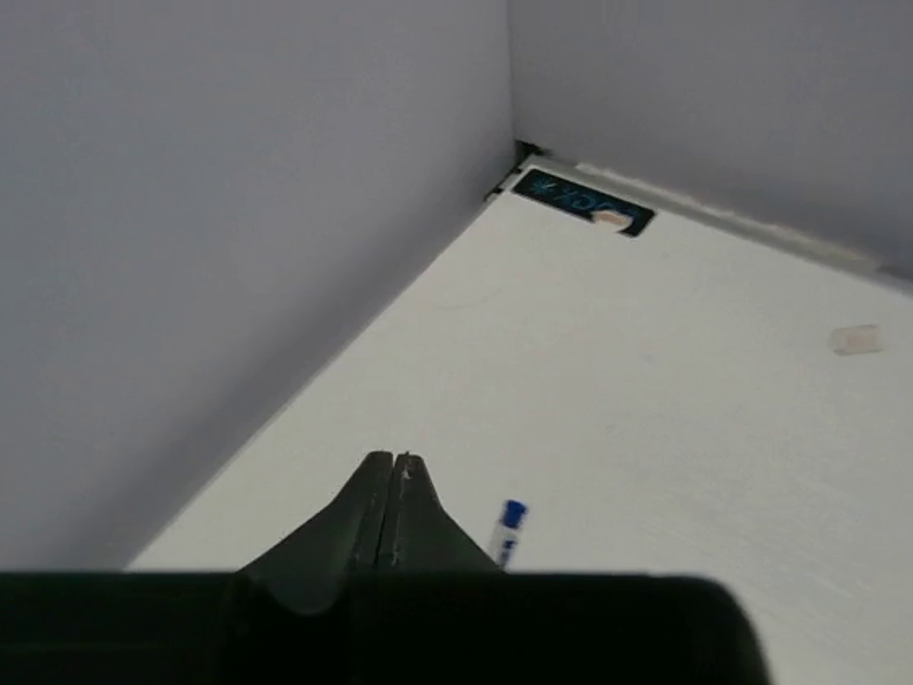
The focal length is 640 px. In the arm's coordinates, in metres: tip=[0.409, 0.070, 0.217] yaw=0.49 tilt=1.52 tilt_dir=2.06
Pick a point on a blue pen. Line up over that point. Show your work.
Blue pen: pixel (507, 528)
Spot straight below the gripper: (452, 673)
Gap right in the picture ≈ 0.033 m
Gap up in the picture ≈ 0.074 m
Picture right, in the arm's axes = (cos(yaw), sin(yaw)) = (cos(0.49), sin(0.49)) = (0.882, 0.471)
Picture up, in the arm's axes = (-sin(yaw), cos(yaw)) = (-0.471, 0.882)
Move = gap right * picture right + gap up * picture up = 0.033 * (0.882, 0.471) + 0.074 * (-0.471, 0.882) = (-0.006, 0.081) m
Target = tip + move = (0.409, 0.070) + (-0.006, 0.081) = (0.403, 0.151) m
Distance to move = sqrt((-0.006)^2 + 0.081^2) = 0.081 m
Lined up before the move (within 0.02 m)? 0.081 >= 0.02, so no
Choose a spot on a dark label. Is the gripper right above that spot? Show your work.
Dark label: pixel (580, 202)
Spot straight below the gripper: (452, 673)
Gap right in the picture ≈ 0.110 m
Gap up in the picture ≈ 0.338 m
Picture right, in the arm's axes = (cos(yaw), sin(yaw)) = (cos(0.49), sin(0.49)) = (0.882, 0.471)
Picture up, in the arm's axes = (-sin(yaw), cos(yaw)) = (-0.471, 0.882)
Move = gap right * picture right + gap up * picture up = 0.110 * (0.882, 0.471) + 0.338 * (-0.471, 0.882) = (-0.062, 0.350) m
Target = tip + move = (0.409, 0.070) + (-0.062, 0.350) = (0.347, 0.420) m
Distance to move = sqrt((-0.062)^2 + 0.350^2) = 0.355 m
Lined up (within 0.02 m)? 0.355 >= 0.02, so no
